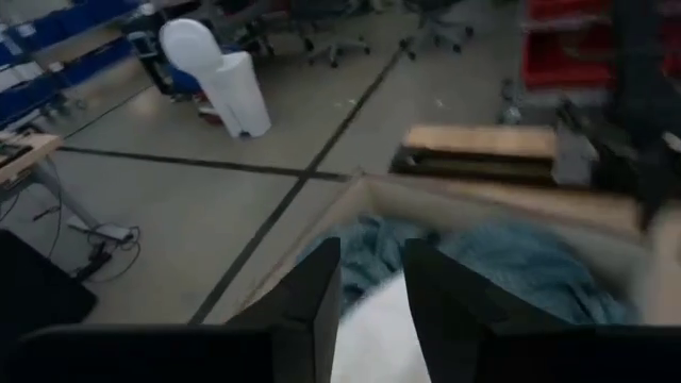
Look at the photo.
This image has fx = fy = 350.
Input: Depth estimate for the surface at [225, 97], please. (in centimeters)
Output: 260.7 centimeters
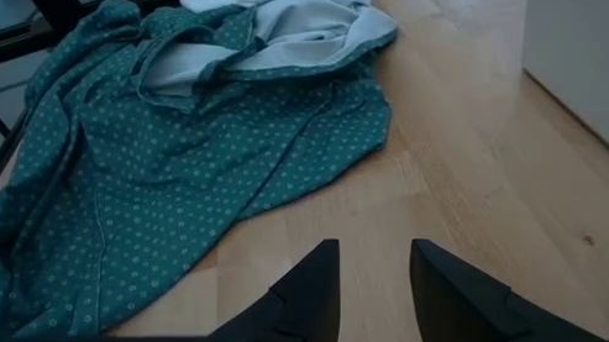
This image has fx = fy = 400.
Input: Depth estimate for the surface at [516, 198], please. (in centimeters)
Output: 20.7 centimeters
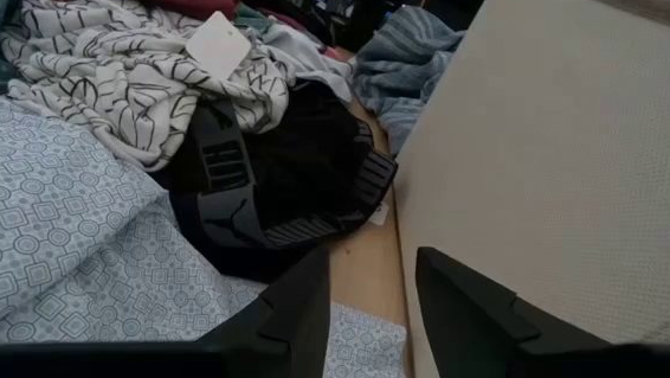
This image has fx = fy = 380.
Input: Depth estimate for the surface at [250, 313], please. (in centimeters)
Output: 6.7 centimeters
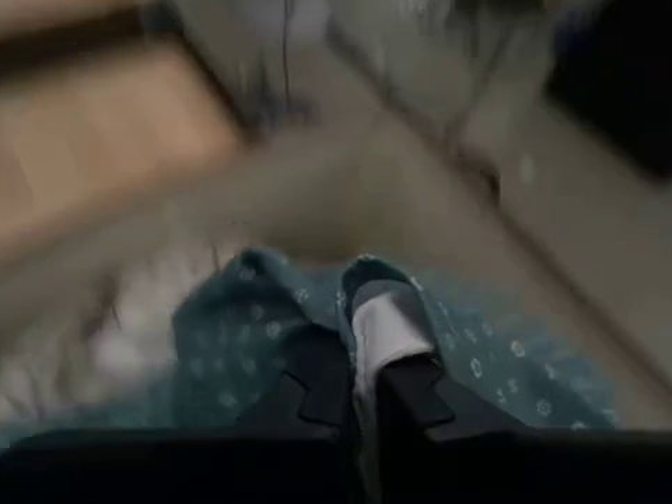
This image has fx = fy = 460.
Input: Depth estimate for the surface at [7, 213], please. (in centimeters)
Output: 43.7 centimeters
